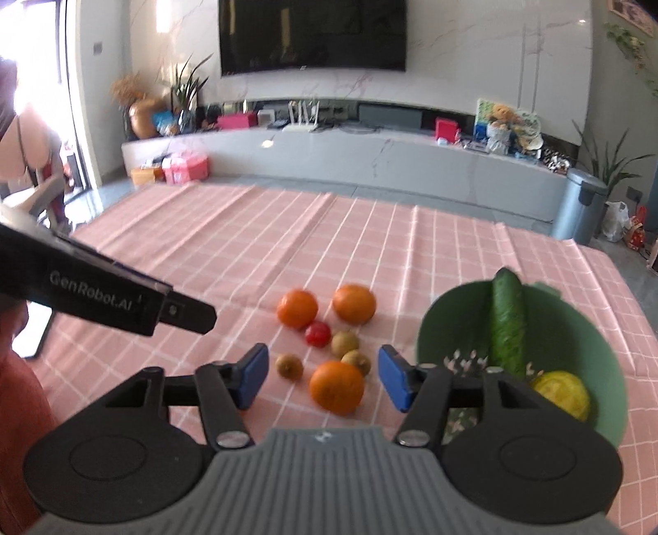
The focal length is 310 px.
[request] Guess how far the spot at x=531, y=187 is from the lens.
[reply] 138.2 centimetres
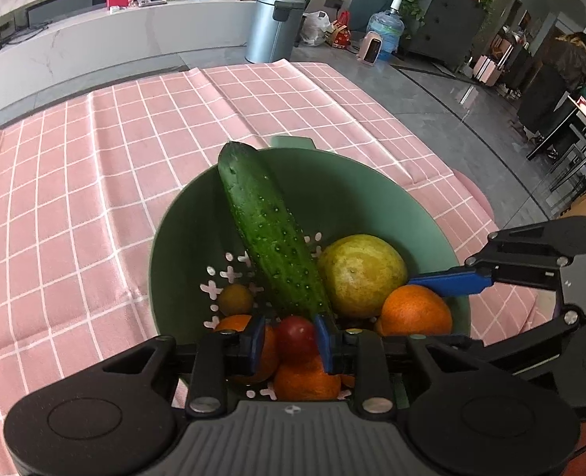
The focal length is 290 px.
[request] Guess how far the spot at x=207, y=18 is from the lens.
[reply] 118.5 centimetres
